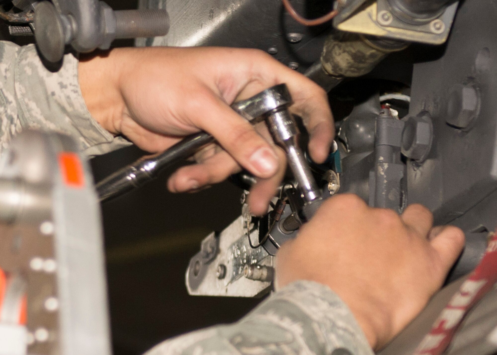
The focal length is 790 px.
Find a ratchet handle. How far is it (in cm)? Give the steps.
Pixel: (149, 167)
Edges: (98, 194), (211, 135)
Apparent size = sqrt((211 - 98)**2 + (194 - 135)**2) = 127 px
Actual size ~ 8.7 cm
Distance from the camera = focal length * actual size / apparent size = 790 * 8.7 / 127 = 54.1 cm
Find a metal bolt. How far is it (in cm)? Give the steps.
Pixel: (417, 137)
Edges: (414, 159), (421, 112)
Apparent size = sqrt((421 - 414)**2 + (159 - 112)**2) = 48 px
Actual size ~ 3.0 cm
Distance from the camera = focal length * actual size / apparent size = 790 * 3.0 / 48 = 49.4 cm
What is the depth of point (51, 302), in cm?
30.9
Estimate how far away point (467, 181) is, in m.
0.472
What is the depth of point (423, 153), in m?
0.509
